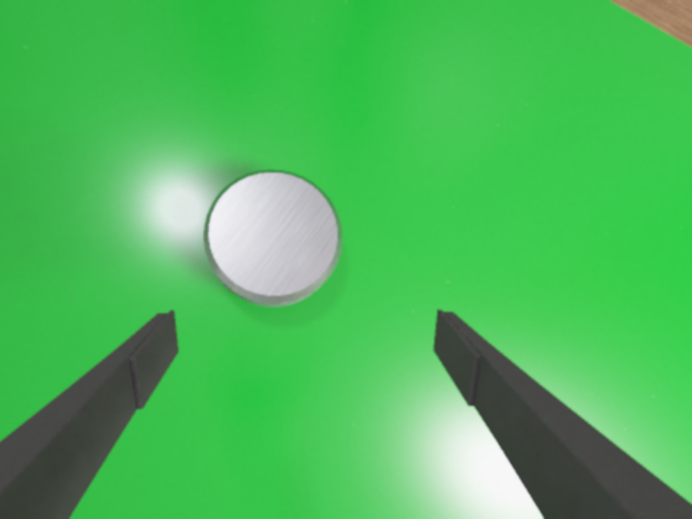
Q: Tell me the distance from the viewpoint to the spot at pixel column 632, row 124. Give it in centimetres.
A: That's 35.0 cm.
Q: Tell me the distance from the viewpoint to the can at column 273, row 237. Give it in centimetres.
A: That's 22.5 cm.
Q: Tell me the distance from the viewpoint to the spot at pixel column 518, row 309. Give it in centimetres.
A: That's 28.9 cm.
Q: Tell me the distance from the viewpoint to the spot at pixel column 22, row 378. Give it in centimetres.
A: That's 21.0 cm.
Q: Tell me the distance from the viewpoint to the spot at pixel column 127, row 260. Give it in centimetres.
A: That's 23.6 cm.
